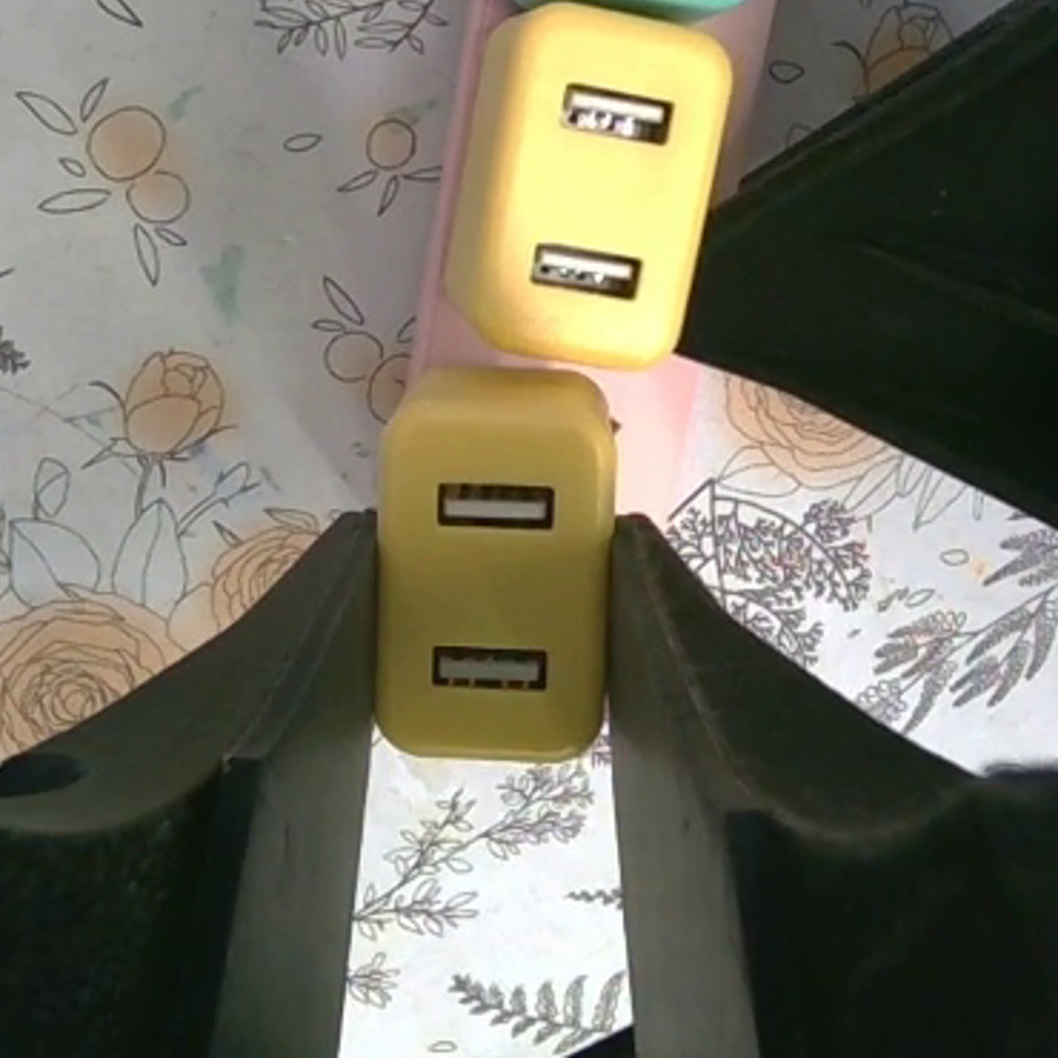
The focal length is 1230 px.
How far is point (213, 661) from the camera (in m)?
0.10
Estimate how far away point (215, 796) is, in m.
0.07
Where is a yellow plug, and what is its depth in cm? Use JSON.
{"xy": [596, 127], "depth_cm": 13.8}
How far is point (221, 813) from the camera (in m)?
0.07
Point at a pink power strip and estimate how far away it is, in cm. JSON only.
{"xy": [647, 458], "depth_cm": 19.4}
